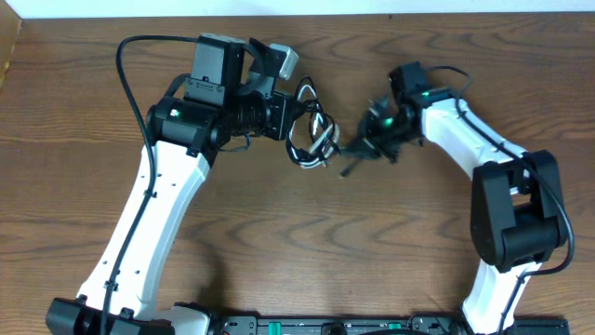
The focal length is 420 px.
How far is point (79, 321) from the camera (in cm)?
43.0
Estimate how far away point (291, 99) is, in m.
0.591
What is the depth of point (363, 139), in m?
0.796
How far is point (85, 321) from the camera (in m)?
0.441
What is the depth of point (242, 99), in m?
0.568
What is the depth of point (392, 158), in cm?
82.4
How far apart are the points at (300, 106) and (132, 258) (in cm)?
36.1
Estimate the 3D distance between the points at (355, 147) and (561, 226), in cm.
41.3
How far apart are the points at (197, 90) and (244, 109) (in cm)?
7.5
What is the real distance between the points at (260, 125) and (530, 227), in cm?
36.3
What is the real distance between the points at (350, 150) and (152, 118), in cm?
47.8
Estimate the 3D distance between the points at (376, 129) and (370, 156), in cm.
5.8
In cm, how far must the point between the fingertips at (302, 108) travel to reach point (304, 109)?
0.7
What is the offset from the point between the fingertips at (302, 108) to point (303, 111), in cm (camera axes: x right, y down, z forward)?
0.1, 0.6, -0.7
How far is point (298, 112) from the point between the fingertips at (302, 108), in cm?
1.7
